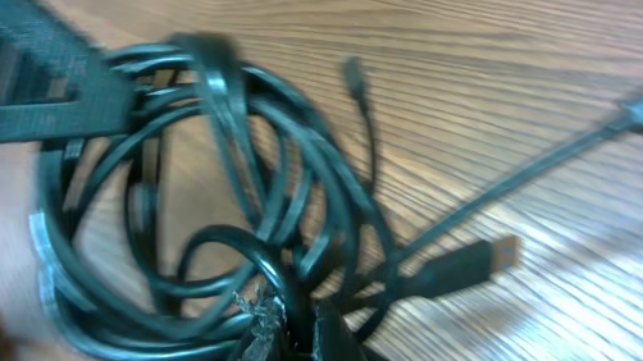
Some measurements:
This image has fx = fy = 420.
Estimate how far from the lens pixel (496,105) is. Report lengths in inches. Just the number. 11.3
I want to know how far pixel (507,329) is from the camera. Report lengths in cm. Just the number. 23.6
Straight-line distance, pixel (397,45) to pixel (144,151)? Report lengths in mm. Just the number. 268
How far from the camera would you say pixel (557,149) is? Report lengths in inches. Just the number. 10.2
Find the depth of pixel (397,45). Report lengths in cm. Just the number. 34.5
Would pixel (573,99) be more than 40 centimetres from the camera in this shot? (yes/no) no
